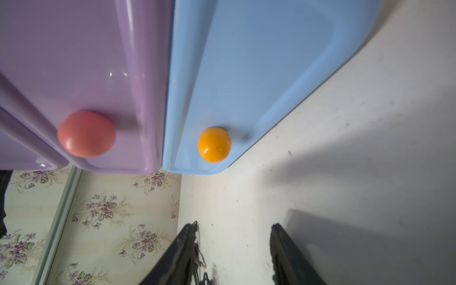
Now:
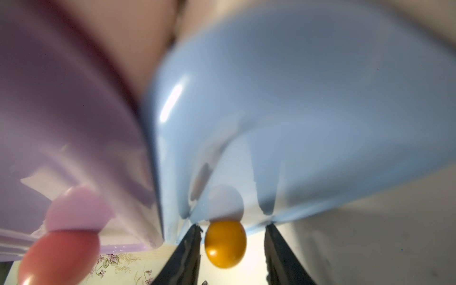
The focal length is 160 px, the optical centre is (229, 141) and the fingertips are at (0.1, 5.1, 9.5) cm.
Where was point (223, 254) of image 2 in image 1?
[213, 147]
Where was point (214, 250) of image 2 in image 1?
[206, 148]
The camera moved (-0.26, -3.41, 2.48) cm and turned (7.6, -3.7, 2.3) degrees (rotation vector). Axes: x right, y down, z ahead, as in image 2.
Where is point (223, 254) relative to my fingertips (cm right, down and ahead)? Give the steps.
Same point in image 1: (213, 147)
Lens distortion: small, but non-square pixels can throw off triangulation
Depth ≈ 8.8 cm
Right of the camera ≈ -0.3 cm
Down from the camera ≈ 5.8 cm
From the fingertips = (right, down, depth) - fingertips = (-0.3, 5.8, 8.8) - (0.1, 5.1, 9.5) = (-0.4, 0.7, -0.7) cm
Would the fingertips close on that exact spot? yes
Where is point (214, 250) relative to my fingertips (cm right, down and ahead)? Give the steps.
Same point in image 1: (206, 148)
Lens distortion: small, but non-square pixels can throw off triangulation
Depth ≈ 9.0 cm
Right of the camera ≈ -0.9 cm
Down from the camera ≈ 5.7 cm
From the fingertips = (right, down, depth) - fingertips = (-0.9, 5.7, 9.0) - (0.1, 5.1, 9.5) = (-1.0, 0.6, -0.5) cm
Would the fingertips close on that exact spot? yes
